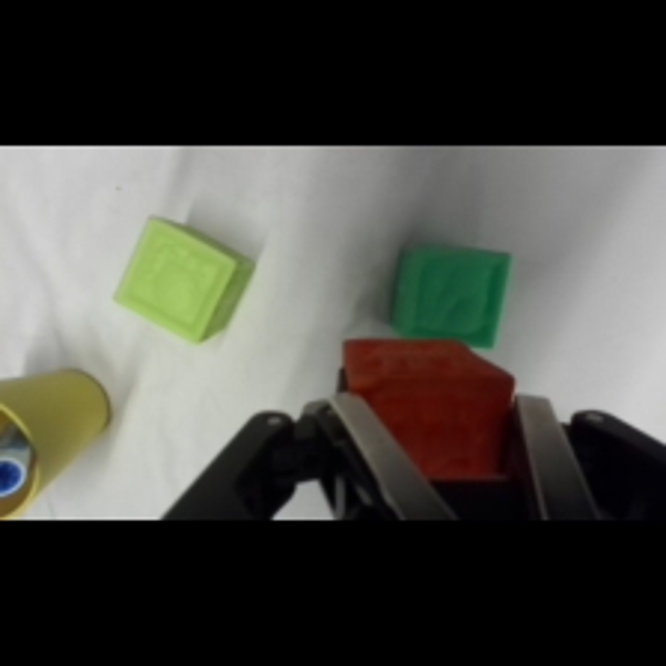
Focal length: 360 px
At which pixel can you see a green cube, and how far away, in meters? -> (450,292), 0.20m
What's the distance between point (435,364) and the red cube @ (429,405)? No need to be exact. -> 0.02m or so.
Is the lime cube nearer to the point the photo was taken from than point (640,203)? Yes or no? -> yes
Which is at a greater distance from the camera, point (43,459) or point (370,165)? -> It would be point (370,165).
